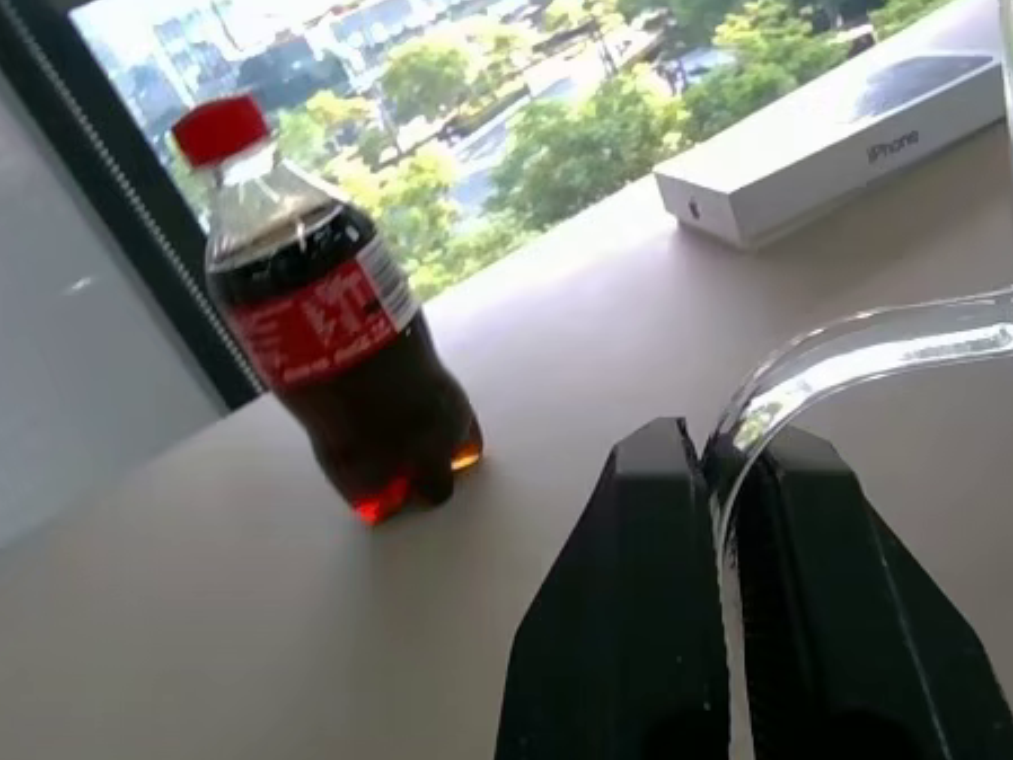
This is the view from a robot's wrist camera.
Q1. Before I do anything, I need to know how wide the cola bottle is.
(a) 2.1 inches
(b) 1.0 inches
A1. a

Q2. Figure out the length of the cola bottle.
(a) 5.9 inches
(b) 2.9 inches
A2. a

Q3. In this image, which is closer: the white box or the cola bottle?
(a) the white box
(b) the cola bottle
A3. b

